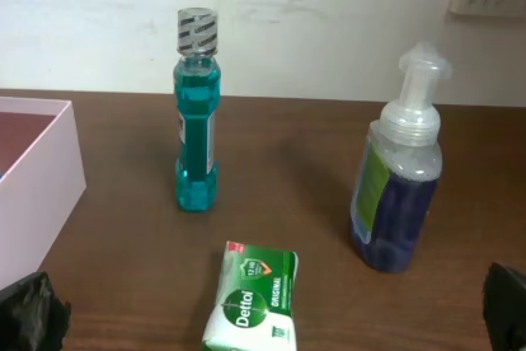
After turning the image 90 degrees counterclockwise, is the green soap pack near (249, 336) above or below the bottle near (402, 165)?
Below.

If I widen the canvas only on the side opposite where the bottle near (402, 165) lies relative to the gripper, do I extend the right or left edge?
Left.

